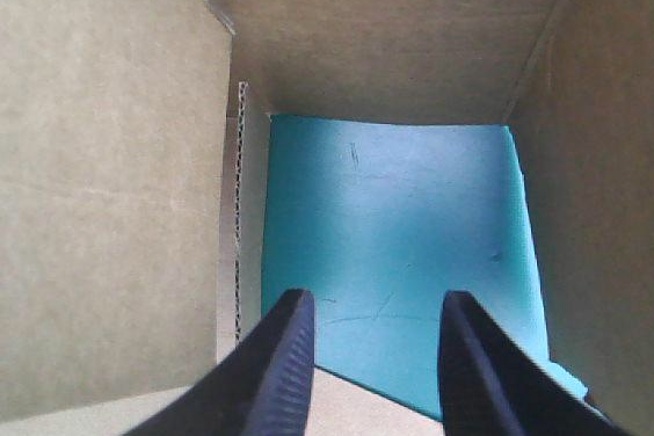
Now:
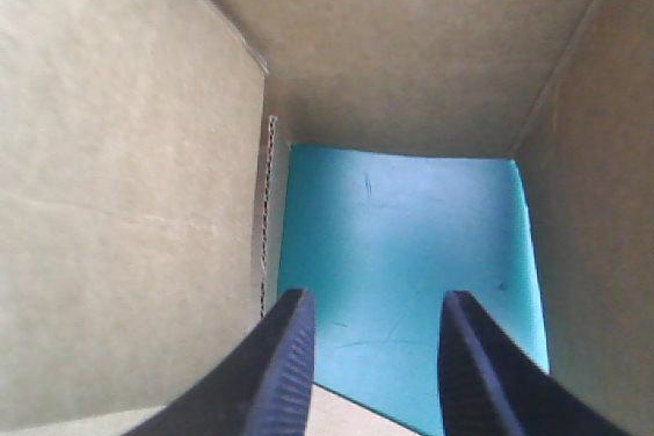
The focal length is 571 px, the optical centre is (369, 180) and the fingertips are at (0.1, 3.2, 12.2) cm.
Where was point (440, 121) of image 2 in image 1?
[426, 84]
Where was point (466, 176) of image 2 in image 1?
[458, 143]
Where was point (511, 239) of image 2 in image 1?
[507, 208]
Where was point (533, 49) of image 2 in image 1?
out of view
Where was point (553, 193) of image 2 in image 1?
[550, 158]
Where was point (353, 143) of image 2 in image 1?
[335, 111]
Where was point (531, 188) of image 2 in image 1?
[526, 155]
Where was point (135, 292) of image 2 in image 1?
[71, 274]
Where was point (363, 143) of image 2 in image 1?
[346, 111]
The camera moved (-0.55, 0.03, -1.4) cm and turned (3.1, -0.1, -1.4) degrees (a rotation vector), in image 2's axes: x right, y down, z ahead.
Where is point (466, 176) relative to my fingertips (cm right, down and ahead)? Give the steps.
Match in image 1: (458, 143)
Lens distortion: small
Without the rotation = (458, 143) rotated by (-3.1, 0.1, 1.4) degrees = (459, 176)
Parallax in x = 459 - 466 = -7 px, too small to triangulate
Estimated depth ≈ 26.4 cm
Right of the camera = (x - centre x) · depth / focal length = (466 - 369) · 26.4 / 571 = 4.5 cm
Down from the camera = (y - centre y) · depth / focal length = (176 - 180) · 26.4 / 571 = -0.2 cm
From the fingertips = (right, down, depth) - fingertips = (4.5, -0.2, 26.4) - (0.1, 3.2, 12.2) = (4.4, -3.4, 14.2) cm
Between the fingers? no
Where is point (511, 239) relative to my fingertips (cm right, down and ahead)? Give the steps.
Match in image 1: (507, 208)
Lens distortion: small
Without the rotation = (507, 208) rotated by (-3.1, 0.1, 1.4) degrees = (508, 242)
Parallax in x = 508 - 511 = -3 px, too small to triangulate
Estimated depth ≈ 26.0 cm
Right of the camera = (x - centre x) · depth / focal length = (511 - 369) · 26.0 / 571 = 6.5 cm
Down from the camera = (y - centre y) · depth / focal length = (239 - 180) · 26.0 / 571 = 2.7 cm
From the fingertips = (right, down, depth) - fingertips = (6.5, 2.7, 26.0) - (0.1, 3.2, 12.2) = (6.4, -0.5, 13.8) cm
Between the fingers? no
